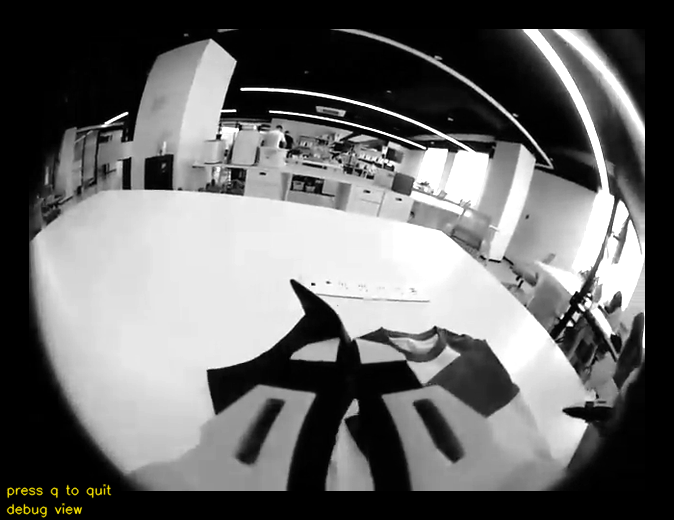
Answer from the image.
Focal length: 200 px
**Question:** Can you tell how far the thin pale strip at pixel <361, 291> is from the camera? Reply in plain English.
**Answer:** I'd say 41 cm.

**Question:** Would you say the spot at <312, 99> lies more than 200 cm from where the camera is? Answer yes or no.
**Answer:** Yes

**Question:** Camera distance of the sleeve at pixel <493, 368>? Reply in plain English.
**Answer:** About 26 cm.

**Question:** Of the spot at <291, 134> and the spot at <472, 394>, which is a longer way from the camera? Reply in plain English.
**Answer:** The spot at <291, 134> is further.

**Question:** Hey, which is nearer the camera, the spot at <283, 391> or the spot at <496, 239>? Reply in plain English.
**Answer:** The spot at <283, 391> is closest.

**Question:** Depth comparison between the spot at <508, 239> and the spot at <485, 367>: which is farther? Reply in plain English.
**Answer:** That's the spot at <508, 239>.

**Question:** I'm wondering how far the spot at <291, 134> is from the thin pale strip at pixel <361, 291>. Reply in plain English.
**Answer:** 649 cm

